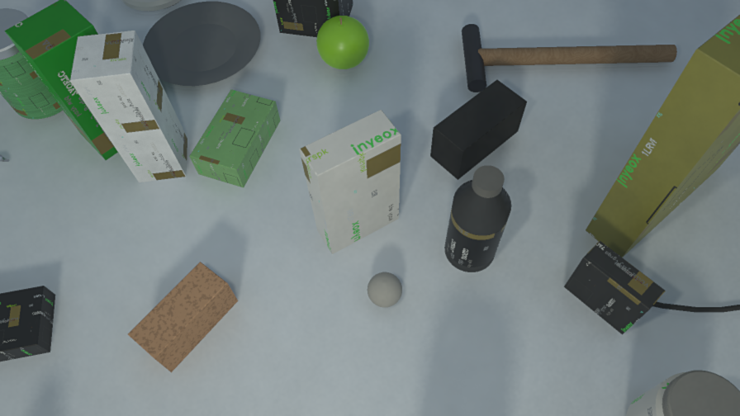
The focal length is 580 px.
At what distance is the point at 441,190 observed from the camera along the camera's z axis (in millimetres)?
750

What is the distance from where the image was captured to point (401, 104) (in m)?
0.824

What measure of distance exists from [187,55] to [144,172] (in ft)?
0.734

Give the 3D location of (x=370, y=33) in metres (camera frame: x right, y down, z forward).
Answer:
(0.001, -0.268, 0.897)

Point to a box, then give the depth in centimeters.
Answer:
[184,317], 61.5 centimeters

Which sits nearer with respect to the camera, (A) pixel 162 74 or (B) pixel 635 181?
(B) pixel 635 181

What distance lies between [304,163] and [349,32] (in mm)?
296

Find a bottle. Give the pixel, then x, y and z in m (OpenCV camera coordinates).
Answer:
(477,220), at (0.109, 0.013, 0.593)

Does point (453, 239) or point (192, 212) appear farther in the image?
point (192, 212)

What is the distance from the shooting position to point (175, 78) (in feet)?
2.765

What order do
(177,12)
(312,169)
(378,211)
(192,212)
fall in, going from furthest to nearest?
(177,12), (192,212), (378,211), (312,169)

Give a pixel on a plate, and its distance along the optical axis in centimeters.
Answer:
[201, 43], 89.1 centimeters

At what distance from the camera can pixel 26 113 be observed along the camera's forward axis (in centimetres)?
81.1

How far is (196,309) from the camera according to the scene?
620 millimetres

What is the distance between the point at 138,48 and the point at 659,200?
572 millimetres

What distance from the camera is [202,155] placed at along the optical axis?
0.736m

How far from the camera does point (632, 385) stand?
0.620 m

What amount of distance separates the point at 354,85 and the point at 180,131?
25.2 centimetres

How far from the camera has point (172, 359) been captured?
0.625 meters

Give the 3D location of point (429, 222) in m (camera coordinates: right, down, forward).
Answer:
(0.073, 0.018, 0.727)
